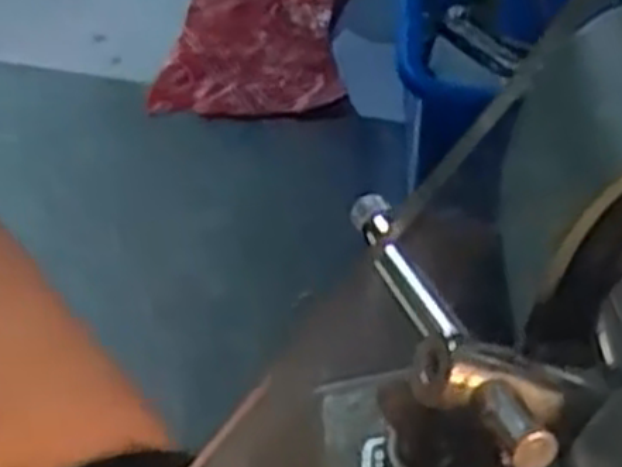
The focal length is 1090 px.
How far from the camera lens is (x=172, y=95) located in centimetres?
37.2

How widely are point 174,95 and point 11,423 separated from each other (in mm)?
194

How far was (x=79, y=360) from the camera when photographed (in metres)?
0.218

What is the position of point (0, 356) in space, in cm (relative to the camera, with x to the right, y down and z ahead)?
(-5.9, 2.3, 21.0)

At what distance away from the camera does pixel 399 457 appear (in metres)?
0.208

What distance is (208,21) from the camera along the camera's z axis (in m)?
0.408

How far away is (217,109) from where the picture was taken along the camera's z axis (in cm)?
36.9

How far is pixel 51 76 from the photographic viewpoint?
387mm

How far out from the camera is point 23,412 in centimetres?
20.0

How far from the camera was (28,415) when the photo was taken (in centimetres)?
19.9

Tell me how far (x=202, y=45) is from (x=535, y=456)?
28.7cm

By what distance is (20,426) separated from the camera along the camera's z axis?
0.196 meters

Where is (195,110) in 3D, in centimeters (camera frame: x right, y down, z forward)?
(-3.9, -4.2, 37.1)

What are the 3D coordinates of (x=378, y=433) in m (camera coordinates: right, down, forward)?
(0.013, 0.039, 0.213)
